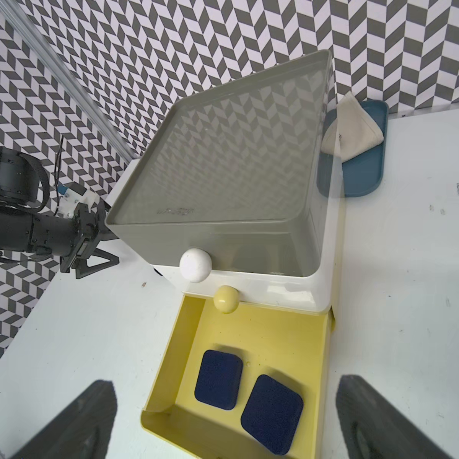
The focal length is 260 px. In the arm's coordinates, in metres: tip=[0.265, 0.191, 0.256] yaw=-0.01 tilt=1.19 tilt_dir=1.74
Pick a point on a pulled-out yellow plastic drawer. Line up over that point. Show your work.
Pulled-out yellow plastic drawer: pixel (278, 340)
Where the gripper would land: (307, 438)
Offset right in the picture ≈ -0.013 m
Offset up in the picture ≈ 0.096 m
Picture right, in the arm's axes = (cos(yaw), sin(yaw)) = (cos(-0.01), sin(-0.01)) = (1.000, -0.010)
Picture up, in the arm's axes = (-sin(yaw), cos(yaw)) = (0.010, 1.000)
Move = offset right × picture right + offset up × picture up = -0.013 × (1.000, -0.010) + 0.096 × (0.010, 1.000) = (-0.012, 0.096) m
New position = tip + move = (0.265, 0.191) + (-0.012, 0.096) = (0.253, 0.287) m
Length of the move = √((-0.012)² + 0.096²) = 0.097 m
Lined up already (within 0.02 m)? 0.097 ≥ 0.02, so no
